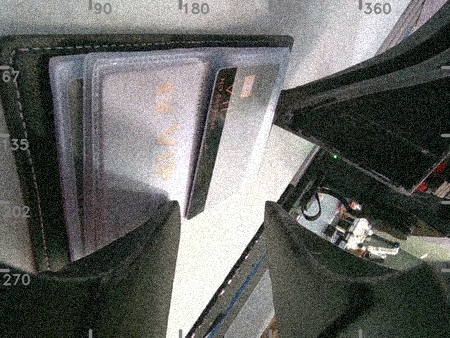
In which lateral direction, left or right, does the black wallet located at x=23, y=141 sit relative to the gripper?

Left

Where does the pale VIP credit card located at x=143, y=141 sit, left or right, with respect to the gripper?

Left

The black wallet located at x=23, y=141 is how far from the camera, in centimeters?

8.5 centimeters

